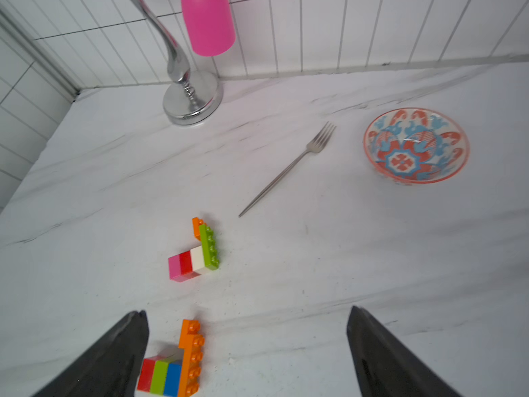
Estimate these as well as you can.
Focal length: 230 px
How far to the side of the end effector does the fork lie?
right: 4.9 inches
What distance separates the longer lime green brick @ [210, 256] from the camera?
approximately 13.4 inches
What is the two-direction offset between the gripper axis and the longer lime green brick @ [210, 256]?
left: 2.2 inches; down: 5.6 inches
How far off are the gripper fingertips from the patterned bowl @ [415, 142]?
approximately 15.0 inches
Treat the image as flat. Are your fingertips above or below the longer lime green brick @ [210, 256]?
below
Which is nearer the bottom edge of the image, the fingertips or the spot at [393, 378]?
the spot at [393, 378]
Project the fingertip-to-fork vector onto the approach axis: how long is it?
approximately 13.6 inches
